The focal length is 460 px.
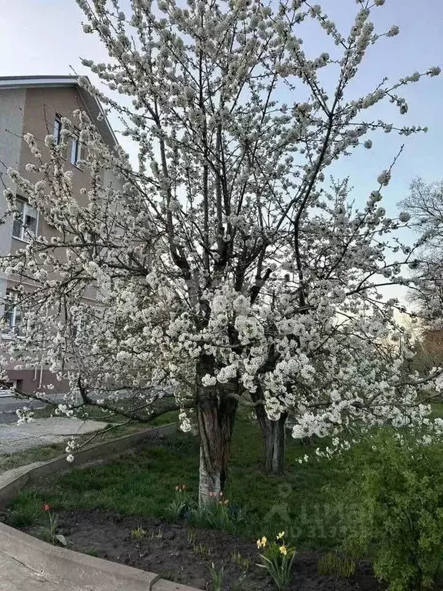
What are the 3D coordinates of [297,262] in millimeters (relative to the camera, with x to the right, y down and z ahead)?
(785, -347, 4777)

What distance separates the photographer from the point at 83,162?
613 cm

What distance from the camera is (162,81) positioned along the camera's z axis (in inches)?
203

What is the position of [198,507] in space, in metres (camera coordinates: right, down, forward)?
(-0.25, 2.24, 4.87)

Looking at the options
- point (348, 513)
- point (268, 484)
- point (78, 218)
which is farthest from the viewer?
point (268, 484)

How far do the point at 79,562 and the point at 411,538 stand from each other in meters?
2.31

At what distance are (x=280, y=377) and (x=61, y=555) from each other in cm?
219

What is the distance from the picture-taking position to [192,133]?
529 centimetres

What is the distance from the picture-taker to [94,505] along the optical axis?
490 centimetres

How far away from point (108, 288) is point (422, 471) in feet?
11.6

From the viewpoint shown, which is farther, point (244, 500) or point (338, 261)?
point (244, 500)

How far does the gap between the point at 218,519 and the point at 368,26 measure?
445 cm

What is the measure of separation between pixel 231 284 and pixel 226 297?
0.52 metres

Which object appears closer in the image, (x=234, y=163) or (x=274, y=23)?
(x=274, y=23)

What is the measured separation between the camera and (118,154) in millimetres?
5910

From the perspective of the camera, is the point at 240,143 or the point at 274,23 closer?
the point at 274,23

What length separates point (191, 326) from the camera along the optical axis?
4719mm

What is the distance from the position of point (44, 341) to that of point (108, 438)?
8.14ft

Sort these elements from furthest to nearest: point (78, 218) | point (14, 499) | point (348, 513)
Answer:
point (78, 218) > point (14, 499) > point (348, 513)

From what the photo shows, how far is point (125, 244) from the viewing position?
18.3 feet

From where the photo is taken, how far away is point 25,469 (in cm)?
558

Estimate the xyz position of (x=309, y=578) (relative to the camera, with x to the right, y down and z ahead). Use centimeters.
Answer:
(64, 206, 336)

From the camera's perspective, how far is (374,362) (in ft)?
19.7
